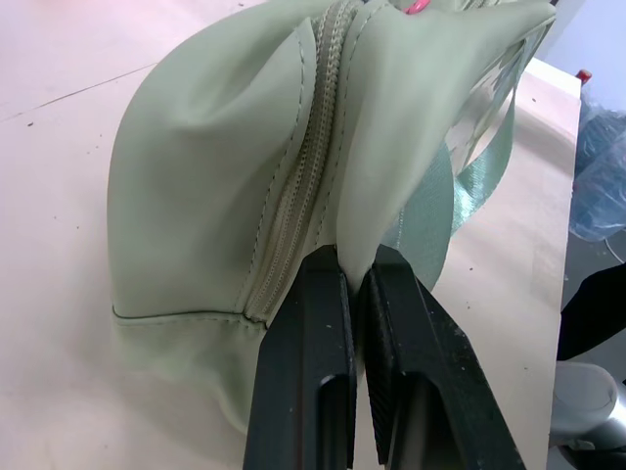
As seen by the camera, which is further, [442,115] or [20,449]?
[20,449]

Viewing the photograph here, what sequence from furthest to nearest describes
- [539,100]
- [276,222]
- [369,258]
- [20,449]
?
[539,100] > [20,449] > [276,222] > [369,258]

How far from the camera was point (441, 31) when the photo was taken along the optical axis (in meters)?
0.088

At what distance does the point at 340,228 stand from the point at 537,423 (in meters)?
0.209

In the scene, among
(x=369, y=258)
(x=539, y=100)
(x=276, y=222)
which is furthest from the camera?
(x=539, y=100)

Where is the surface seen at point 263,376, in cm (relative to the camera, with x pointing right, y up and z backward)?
(-0.8, -2.3, -6.1)

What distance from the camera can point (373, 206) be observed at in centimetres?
7.5

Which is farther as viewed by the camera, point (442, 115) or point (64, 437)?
point (64, 437)

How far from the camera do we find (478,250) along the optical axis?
294 millimetres

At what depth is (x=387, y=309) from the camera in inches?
2.59

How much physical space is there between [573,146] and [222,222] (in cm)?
49.5

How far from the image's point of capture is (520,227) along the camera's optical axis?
0.328 metres

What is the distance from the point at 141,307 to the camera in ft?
0.401

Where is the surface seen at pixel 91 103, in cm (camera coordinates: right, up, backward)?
(-16.5, 9.5, -28.0)

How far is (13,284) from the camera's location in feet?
0.602

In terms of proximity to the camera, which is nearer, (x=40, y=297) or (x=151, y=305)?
(x=151, y=305)

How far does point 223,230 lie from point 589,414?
1.366ft

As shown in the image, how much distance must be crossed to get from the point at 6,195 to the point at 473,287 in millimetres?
293

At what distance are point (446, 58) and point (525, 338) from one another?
8.86 inches

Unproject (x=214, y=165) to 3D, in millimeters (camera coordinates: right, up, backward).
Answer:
(-25, 17, -95)

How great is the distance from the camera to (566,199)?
37.9 cm

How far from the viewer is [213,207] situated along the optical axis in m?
0.100

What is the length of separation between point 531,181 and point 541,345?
192mm
